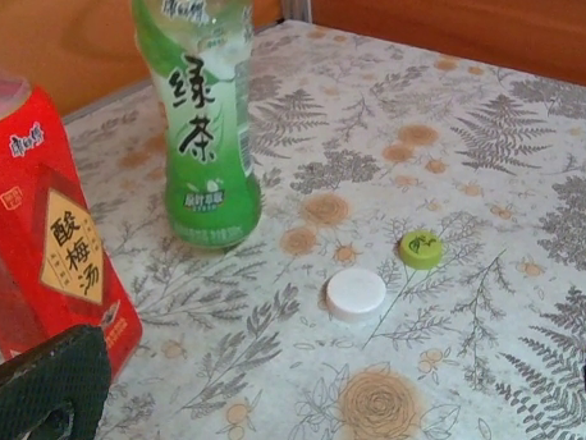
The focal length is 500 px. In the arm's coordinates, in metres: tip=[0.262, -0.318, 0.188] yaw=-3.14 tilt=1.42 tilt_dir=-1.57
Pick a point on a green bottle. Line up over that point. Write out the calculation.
Green bottle: at (198, 115)
Going straight down, the gripper lands: below the picture
Error right in the picture ≈ -0.086 m
Error up in the picture ≈ 0.203 m
Picture right, in the arm's axes = (cos(yaw), sin(yaw)) = (cos(-3.14), sin(-3.14)) = (-1.000, -0.002)
Picture up, in the arm's axes = (-sin(yaw), cos(yaw)) = (0.002, -1.000)
Move = error right × picture right + error up × picture up = -0.086 × (-1.000, -0.002) + 0.203 × (0.002, -1.000) = (0.086, -0.203) m
Target = tip + move = (0.262, -0.318) + (0.086, -0.203) = (0.348, -0.521) m
Length of the move = √(0.086² + (-0.203)²) = 0.220 m
Lined up already (within 0.02 m)? 0.220 ≥ 0.02, so no
